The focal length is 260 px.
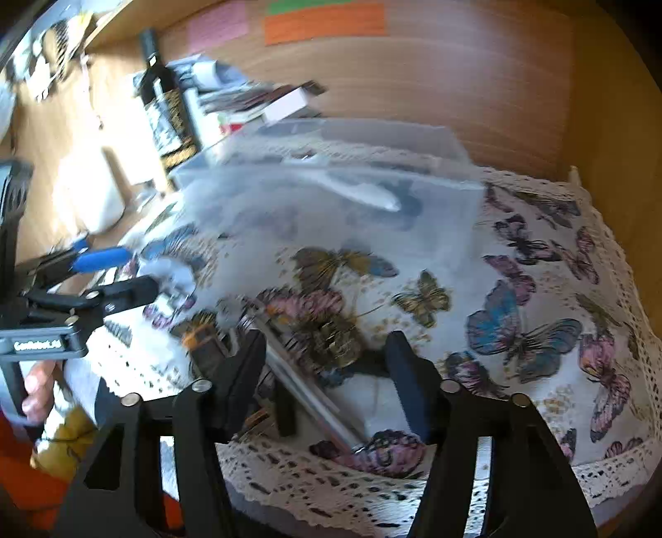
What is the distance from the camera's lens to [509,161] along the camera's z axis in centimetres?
31.6

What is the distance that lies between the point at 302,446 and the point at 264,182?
17.2cm

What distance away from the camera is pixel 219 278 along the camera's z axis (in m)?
0.196

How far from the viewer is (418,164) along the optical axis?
0.311m

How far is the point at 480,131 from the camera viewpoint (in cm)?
30.7

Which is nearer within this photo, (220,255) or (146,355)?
(146,355)

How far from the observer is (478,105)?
278mm

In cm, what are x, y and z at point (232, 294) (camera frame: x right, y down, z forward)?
(-7.1, 1.5, 18.4)

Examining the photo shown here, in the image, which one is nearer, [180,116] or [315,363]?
[315,363]

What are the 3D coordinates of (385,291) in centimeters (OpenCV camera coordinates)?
(4.1, 1.2, 17.3)

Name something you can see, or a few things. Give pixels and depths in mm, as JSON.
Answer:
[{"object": "silver bar", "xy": [306, 389], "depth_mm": 121}]

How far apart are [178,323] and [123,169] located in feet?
1.342

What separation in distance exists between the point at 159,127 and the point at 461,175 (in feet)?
1.248

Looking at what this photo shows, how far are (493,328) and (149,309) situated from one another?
0.263m

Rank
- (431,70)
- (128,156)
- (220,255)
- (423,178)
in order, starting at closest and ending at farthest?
(423,178)
(220,255)
(431,70)
(128,156)

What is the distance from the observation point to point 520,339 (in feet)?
0.436

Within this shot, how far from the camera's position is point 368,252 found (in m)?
0.199

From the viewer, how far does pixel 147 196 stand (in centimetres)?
37.1
